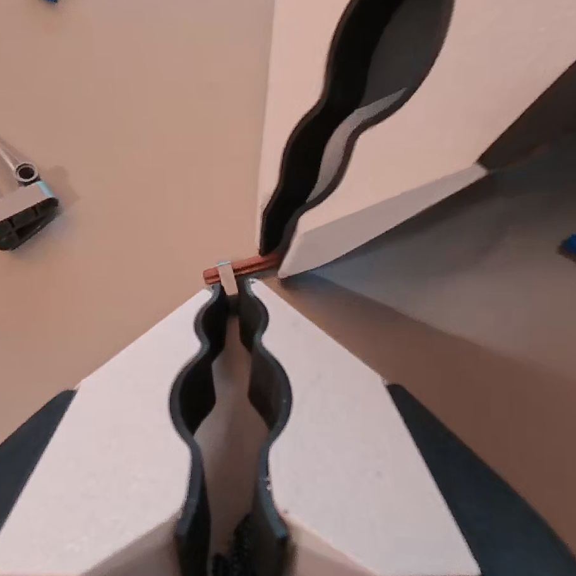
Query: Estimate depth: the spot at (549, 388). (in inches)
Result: ~5.7 in
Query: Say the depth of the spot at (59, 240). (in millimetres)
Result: ~161 mm
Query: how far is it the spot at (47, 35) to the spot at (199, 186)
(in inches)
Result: ~3.3 in
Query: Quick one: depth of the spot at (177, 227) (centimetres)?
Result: ~16.1 cm
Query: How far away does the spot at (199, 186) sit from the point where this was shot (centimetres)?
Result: ~16.5 cm
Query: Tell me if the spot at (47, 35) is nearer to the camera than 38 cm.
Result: Yes
